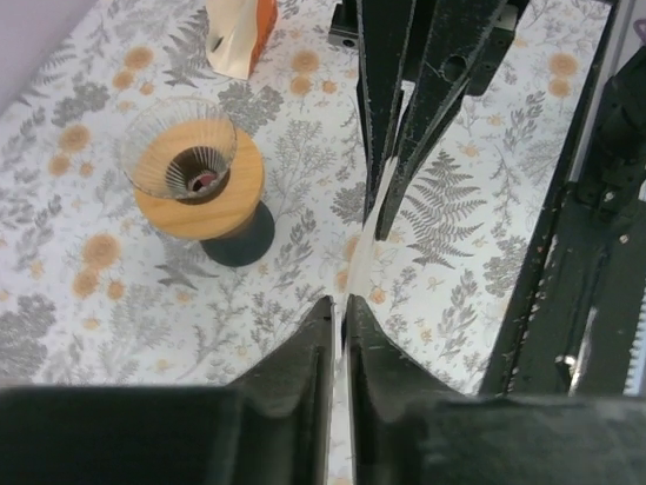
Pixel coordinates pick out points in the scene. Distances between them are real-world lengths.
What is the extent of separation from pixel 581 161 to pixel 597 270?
144mm

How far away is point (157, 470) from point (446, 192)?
1.846 feet

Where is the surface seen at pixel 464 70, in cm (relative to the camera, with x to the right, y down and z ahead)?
(5.0, -6.0, 15.9)

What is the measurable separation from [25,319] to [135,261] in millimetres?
139

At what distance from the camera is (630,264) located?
0.511 m

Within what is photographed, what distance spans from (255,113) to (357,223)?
208 mm

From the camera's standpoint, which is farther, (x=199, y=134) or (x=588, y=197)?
(x=588, y=197)

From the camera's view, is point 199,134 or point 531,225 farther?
point 531,225

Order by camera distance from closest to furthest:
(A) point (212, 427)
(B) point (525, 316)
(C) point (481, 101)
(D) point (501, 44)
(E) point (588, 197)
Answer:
(A) point (212, 427)
(D) point (501, 44)
(B) point (525, 316)
(E) point (588, 197)
(C) point (481, 101)

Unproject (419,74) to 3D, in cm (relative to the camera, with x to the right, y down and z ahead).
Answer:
(3.4, -6.0, 16.3)

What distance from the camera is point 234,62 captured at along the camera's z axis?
0.638 metres

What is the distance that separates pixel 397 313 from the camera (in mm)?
517

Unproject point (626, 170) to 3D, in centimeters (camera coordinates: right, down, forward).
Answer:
(36.7, -8.8, 53.7)

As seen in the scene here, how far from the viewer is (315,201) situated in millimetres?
571

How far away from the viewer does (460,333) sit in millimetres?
503

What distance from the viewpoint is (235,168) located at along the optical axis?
428mm

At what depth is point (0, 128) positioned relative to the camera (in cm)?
63.9

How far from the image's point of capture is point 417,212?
55.7cm

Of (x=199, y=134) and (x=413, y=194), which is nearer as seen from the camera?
(x=199, y=134)

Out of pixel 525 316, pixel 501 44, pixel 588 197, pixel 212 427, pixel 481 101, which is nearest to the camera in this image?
pixel 212 427

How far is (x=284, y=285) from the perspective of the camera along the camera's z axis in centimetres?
53.7

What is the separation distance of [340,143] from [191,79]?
23.3 cm

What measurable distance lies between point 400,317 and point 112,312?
0.331 meters
